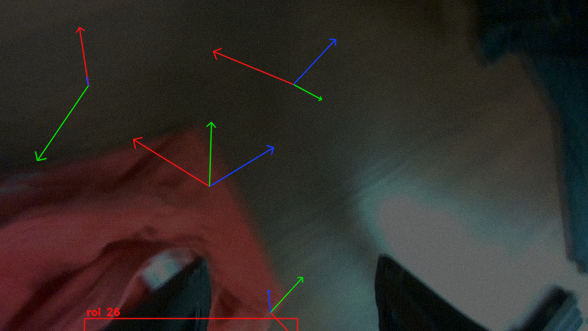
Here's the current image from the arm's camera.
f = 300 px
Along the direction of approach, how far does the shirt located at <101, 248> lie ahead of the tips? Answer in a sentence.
Along the gripper's pointing direction, the shirt located at <101, 248> lies ahead of the fingertips by 10.6 cm.
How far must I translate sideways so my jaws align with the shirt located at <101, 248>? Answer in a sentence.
The lateral offset of the shirt located at <101, 248> from the gripper fingertips is 14.9 cm left.
